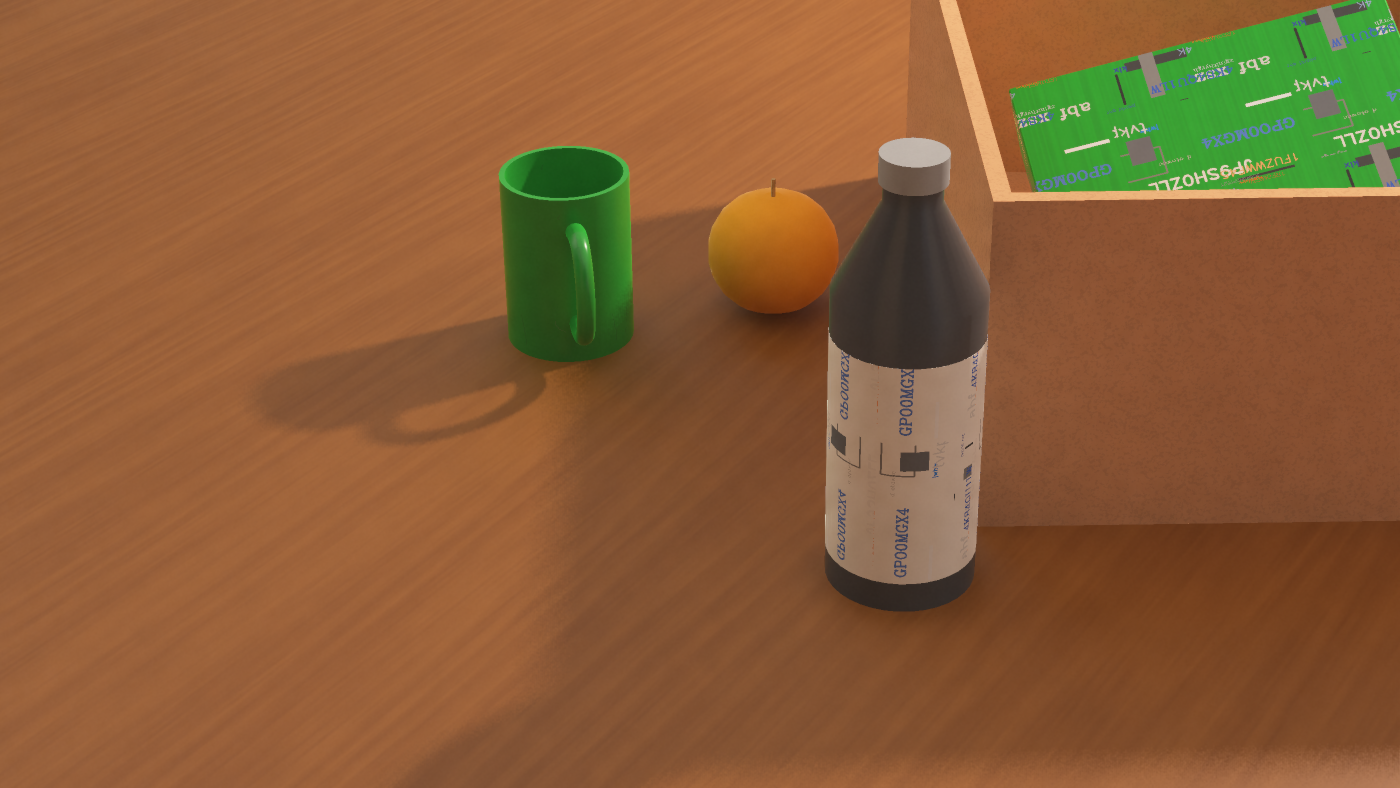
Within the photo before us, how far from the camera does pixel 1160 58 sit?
1233 mm

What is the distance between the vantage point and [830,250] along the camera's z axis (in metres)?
1.264

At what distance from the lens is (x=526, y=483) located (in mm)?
1141

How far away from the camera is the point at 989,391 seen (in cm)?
106.6

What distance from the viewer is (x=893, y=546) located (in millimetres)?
1027

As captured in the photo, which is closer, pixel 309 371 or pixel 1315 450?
pixel 1315 450

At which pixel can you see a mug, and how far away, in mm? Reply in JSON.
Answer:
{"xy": [567, 252], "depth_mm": 1213}

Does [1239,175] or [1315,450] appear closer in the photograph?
[1315,450]

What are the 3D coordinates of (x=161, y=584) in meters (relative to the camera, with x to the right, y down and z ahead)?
(-0.247, 0.088, 1.070)

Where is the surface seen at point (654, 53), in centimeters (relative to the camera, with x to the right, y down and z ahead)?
(-3.2, -23.7, 162.3)

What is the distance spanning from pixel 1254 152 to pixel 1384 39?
9.5 centimetres

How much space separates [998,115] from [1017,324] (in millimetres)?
399

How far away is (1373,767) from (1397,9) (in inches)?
23.63

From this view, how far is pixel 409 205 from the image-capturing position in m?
1.416

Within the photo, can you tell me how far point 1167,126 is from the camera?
1210 mm

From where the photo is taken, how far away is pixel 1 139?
4.951 feet

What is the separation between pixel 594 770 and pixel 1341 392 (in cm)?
38.9

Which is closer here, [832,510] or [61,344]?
[832,510]
